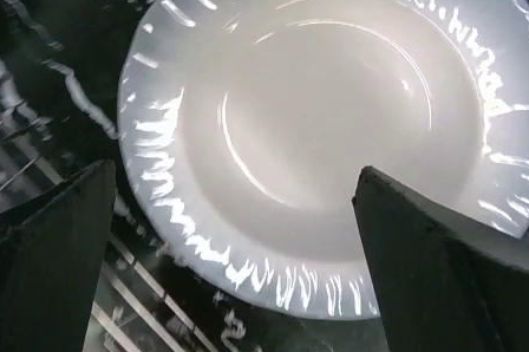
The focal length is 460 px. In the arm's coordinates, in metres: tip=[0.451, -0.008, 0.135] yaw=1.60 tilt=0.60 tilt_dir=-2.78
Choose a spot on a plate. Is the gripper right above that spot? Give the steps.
Plate: at (330, 44)
Spot straight below the gripper: (277, 89)
Error right in the image ~ 0.026 m
Error up in the image ~ 0.025 m
Image right, in the arm's axes = (cos(yaw), sin(yaw)) = (cos(1.60), sin(1.60)) = (-0.029, 1.000)
Image up, in the arm's axes = (-sin(yaw), cos(yaw)) = (-1.000, -0.029)
Move = error right * image right + error up * image up = 0.026 * (-0.029, 1.000) + 0.025 * (-1.000, -0.029) = (-0.026, 0.025) m
Target = tip + move = (0.451, -0.008) + (-0.026, 0.025) = (0.425, 0.017) m
Length of the move = sqrt((-0.026)**2 + 0.025**2) = 0.036 m
Lined up (within 0.02 m)? 0.036 >= 0.02, so no
